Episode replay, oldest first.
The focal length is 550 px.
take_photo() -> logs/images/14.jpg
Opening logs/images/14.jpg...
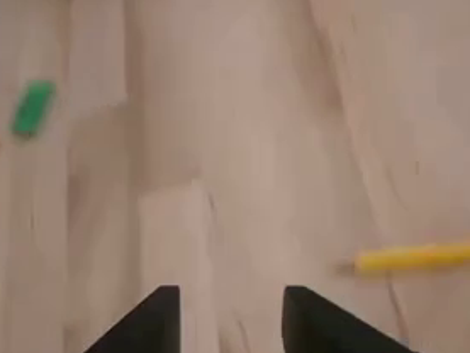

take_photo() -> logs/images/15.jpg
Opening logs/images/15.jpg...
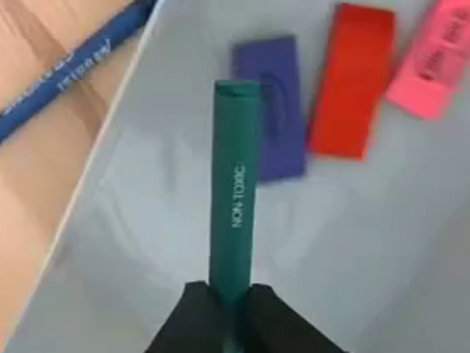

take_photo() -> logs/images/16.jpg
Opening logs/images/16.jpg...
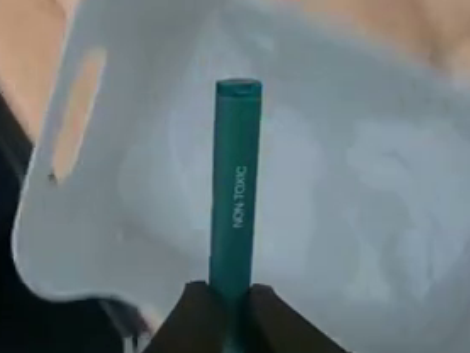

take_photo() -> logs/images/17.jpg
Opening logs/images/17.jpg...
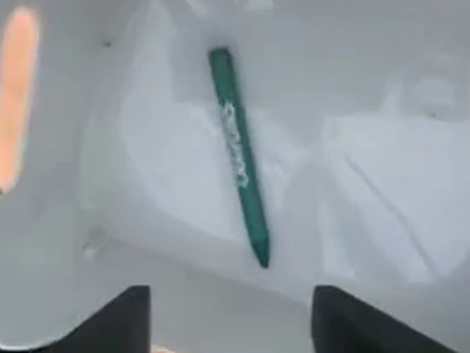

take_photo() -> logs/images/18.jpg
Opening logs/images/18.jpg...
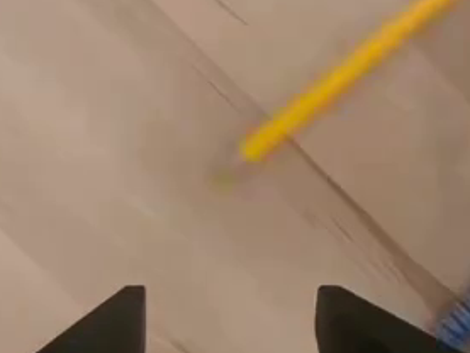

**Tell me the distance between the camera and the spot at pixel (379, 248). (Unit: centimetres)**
~18.2 cm

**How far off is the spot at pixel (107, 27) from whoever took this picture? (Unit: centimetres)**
~17.8 cm

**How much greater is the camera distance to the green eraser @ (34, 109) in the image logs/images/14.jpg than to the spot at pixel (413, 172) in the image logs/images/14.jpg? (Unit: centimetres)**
~10.0 cm

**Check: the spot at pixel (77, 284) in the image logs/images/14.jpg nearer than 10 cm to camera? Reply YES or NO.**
NO

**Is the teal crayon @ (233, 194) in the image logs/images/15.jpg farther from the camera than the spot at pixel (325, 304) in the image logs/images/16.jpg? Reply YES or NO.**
NO

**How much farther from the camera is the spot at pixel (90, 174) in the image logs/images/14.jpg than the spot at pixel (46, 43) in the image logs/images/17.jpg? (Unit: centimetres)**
19.3 cm

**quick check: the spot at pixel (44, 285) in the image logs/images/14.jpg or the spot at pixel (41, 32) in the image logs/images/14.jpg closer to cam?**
the spot at pixel (44, 285) in the image logs/images/14.jpg

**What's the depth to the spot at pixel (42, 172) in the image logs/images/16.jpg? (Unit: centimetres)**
~20.7 cm

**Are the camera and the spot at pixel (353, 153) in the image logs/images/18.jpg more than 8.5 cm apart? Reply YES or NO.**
YES

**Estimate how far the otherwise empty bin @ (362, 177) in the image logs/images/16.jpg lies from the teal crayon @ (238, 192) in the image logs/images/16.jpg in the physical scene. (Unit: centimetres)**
~17.0 cm

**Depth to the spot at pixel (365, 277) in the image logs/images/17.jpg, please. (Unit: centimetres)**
~22.2 cm

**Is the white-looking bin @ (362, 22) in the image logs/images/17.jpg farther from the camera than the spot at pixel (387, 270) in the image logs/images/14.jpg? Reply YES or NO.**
NO

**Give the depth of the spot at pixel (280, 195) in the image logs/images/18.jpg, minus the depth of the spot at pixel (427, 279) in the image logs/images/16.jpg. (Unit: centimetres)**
-7.7 cm

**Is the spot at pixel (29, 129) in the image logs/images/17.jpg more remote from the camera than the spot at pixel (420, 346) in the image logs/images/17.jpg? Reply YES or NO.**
YES

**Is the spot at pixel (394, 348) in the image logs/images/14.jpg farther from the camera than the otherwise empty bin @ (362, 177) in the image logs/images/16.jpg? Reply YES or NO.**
NO

